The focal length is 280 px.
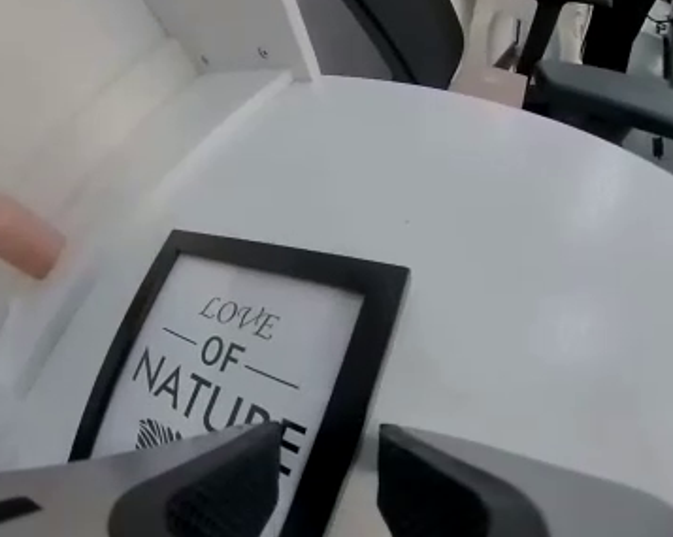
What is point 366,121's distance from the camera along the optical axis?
0.197 m

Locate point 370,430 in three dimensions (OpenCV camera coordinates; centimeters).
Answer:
(1.3, 6.3, 10.0)

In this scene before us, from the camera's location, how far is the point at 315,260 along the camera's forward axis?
0.452 feet

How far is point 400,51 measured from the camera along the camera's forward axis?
1.161 ft

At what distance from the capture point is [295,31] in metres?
0.215

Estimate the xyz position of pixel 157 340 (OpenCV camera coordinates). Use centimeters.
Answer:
(-10.0, 3.9, 14.0)

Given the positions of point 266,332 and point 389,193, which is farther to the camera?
point 389,193

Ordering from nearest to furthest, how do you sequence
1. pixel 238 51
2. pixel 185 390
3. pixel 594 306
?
pixel 594 306 < pixel 185 390 < pixel 238 51

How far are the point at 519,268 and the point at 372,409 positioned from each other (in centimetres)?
9.0

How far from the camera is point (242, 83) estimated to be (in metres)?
0.270

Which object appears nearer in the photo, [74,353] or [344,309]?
[344,309]

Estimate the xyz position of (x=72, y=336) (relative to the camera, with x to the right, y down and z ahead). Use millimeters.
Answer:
(-202, 48, 167)

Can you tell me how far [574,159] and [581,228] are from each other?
0.180 feet

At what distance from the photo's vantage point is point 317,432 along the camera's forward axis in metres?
0.101

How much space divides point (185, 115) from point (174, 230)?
0.182m

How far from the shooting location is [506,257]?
0.122 metres

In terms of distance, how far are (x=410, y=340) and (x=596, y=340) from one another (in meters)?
0.082

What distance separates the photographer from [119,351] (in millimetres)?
139

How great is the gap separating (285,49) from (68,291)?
29.3cm

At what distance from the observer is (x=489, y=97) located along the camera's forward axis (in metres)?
0.573

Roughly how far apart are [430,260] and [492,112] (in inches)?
5.25

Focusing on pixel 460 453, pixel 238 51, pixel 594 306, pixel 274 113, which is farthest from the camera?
pixel 238 51

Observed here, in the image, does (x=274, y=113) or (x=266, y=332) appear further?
(x=274, y=113)
